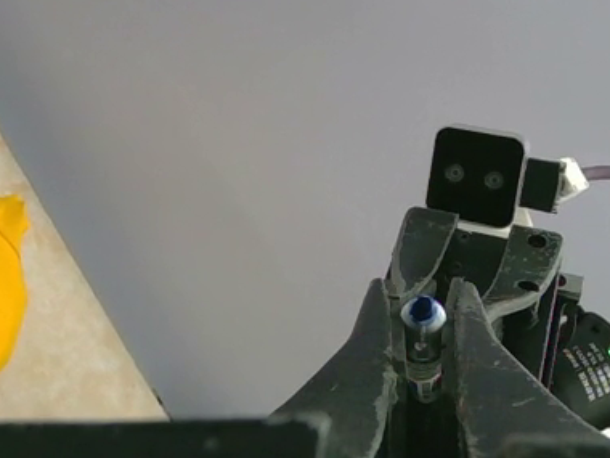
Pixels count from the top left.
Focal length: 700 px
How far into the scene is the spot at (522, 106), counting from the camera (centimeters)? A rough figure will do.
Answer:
76cm
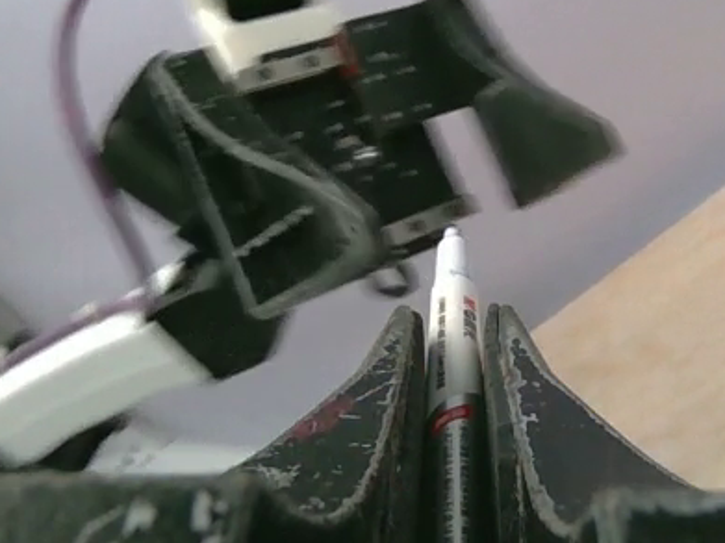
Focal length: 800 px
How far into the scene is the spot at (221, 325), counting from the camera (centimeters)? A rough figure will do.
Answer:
45cm
